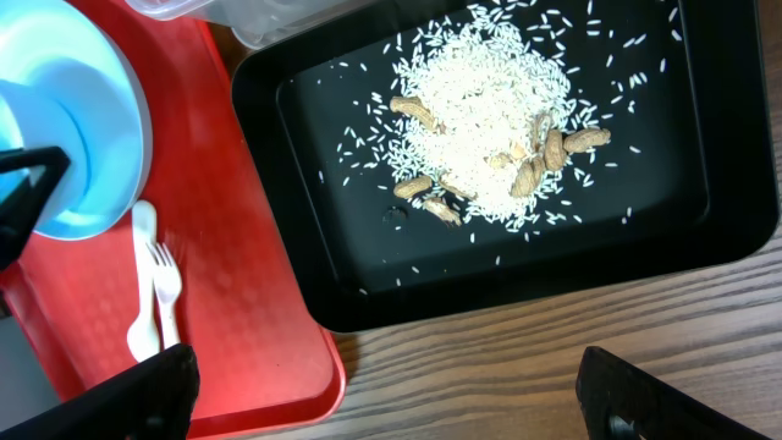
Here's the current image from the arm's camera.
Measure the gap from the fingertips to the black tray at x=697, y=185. Close to 23.7 cm.
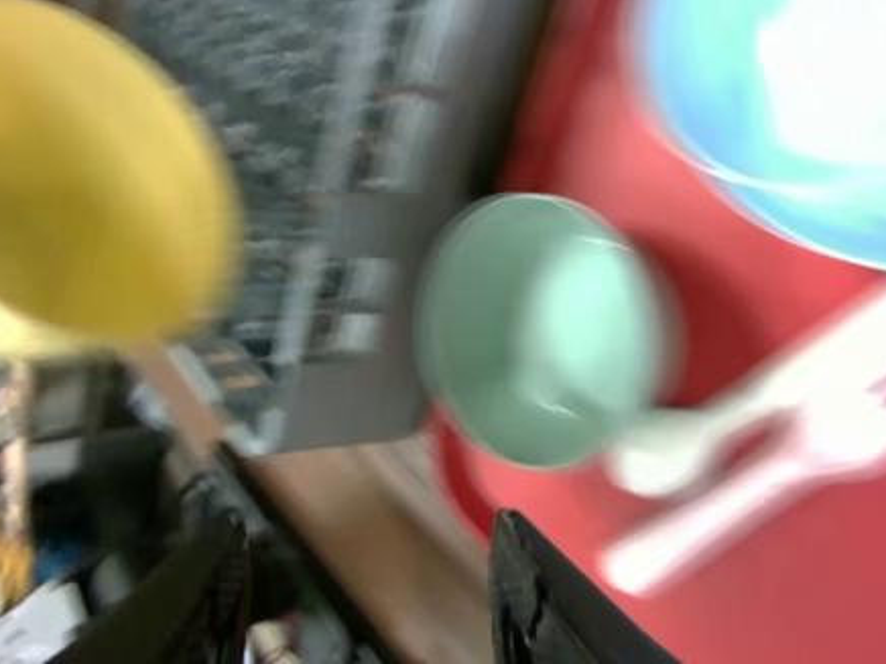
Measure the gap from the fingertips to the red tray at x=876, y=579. Close to 22.5 cm.
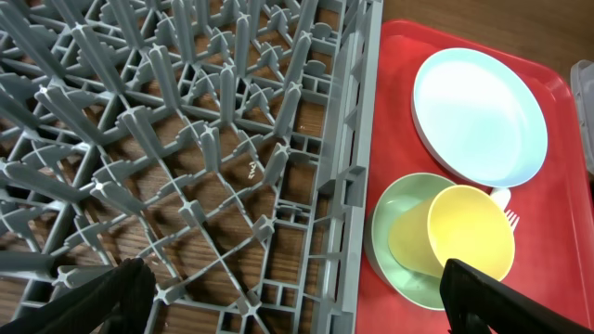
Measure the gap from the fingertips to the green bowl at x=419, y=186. Close to 23.7 cm.
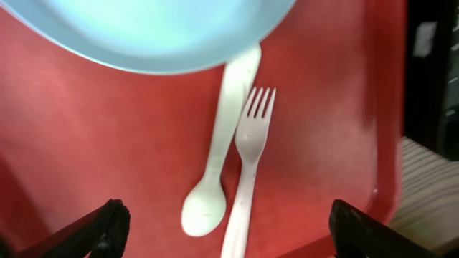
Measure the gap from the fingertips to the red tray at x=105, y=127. Close to 10.3 cm.
